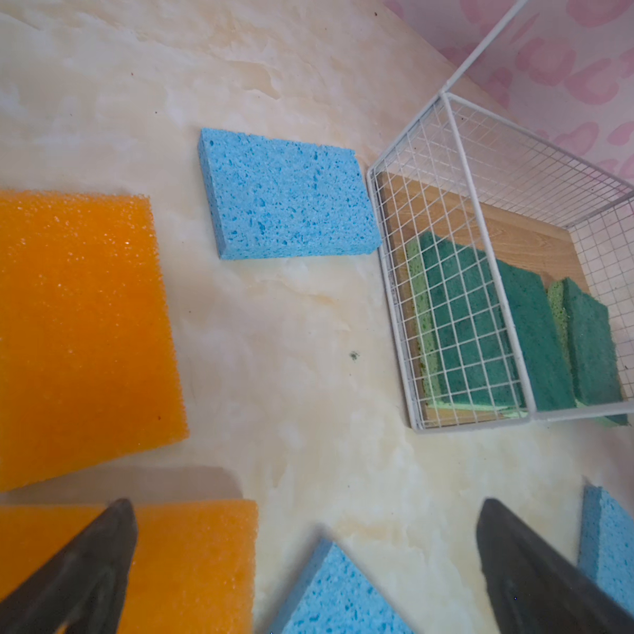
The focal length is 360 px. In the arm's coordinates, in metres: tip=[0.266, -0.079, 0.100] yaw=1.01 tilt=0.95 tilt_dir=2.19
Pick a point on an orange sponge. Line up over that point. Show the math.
Orange sponge: at (81, 379)
Going straight down, the gripper lands at: (216, 502)
Offset right in the image ≈ -0.060 m
Offset up in the image ≈ 0.045 m
Image right, in the arm's axes = (cos(yaw), sin(yaw)) = (cos(1.01), sin(1.01)) = (0.532, 0.847)
Image up, in the arm's axes = (-sin(yaw), cos(yaw)) = (-0.847, 0.532)
Move = offset right * image right + offset up * image up = -0.060 * (0.532, 0.847) + 0.045 * (-0.847, 0.532) = (-0.070, -0.027) m
Target = tip + move = (0.266, -0.079) + (-0.070, -0.027) = (0.196, -0.106) m
Distance to move = sqrt((-0.070)^2 + (-0.027)^2) = 0.075 m
Lined up to begin with (within 0.02 m)? 0.075 >= 0.02, so no
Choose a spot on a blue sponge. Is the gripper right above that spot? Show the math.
Blue sponge: at (286, 190)
Going straight down, the gripper lands at: (216, 502)
Offset right in the image ≈ 0.029 m
Offset up in the image ≈ 0.170 m
Image right, in the arm's axes = (cos(yaw), sin(yaw)) = (cos(1.01), sin(1.01)) = (0.532, 0.847)
Image up, in the arm's axes = (-sin(yaw), cos(yaw)) = (-0.847, 0.532)
Move = offset right * image right + offset up * image up = 0.029 * (0.532, 0.847) + 0.170 * (-0.847, 0.532) = (-0.129, 0.115) m
Target = tip + move = (0.266, -0.079) + (-0.129, 0.115) = (0.137, 0.036) m
Distance to move = sqrt((-0.129)^2 + 0.115^2) = 0.173 m
Lined up (within 0.02 m)? 0.173 >= 0.02, so no
